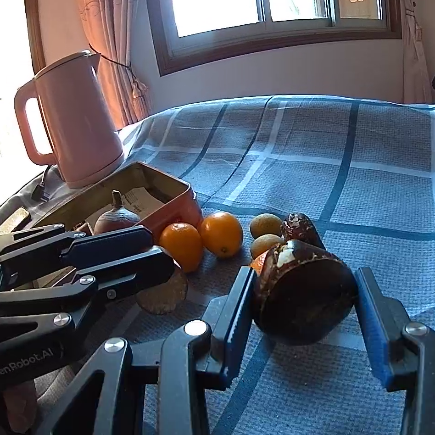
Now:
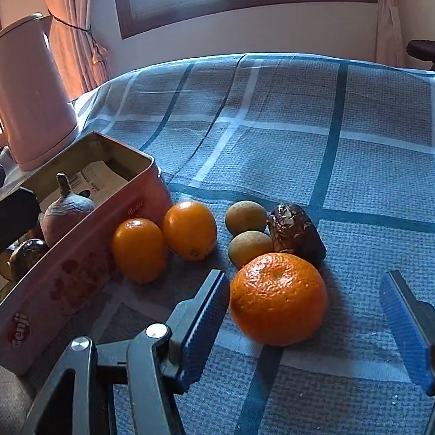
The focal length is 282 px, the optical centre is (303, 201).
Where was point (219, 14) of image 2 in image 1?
[251, 54]
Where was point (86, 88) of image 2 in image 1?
[126, 120]
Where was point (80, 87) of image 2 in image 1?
[121, 119]
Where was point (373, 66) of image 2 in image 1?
[380, 104]
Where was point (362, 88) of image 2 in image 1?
[370, 124]
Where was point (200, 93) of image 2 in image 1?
[233, 130]
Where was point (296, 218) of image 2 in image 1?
[301, 222]
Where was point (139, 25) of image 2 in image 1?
[176, 64]
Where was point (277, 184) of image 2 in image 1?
[295, 204]
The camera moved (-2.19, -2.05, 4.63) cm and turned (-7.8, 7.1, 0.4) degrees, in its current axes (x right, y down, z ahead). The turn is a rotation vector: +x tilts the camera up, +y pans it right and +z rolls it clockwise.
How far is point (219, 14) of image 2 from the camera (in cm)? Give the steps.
Match in image 1: (251, 54)
Lens distortion: too large to triangulate
Depth by eye ≈ 105.3 cm
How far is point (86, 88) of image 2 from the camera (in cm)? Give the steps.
Match in image 1: (126, 120)
Lens distortion: too large to triangulate
Depth by eye ≈ 72.3 cm
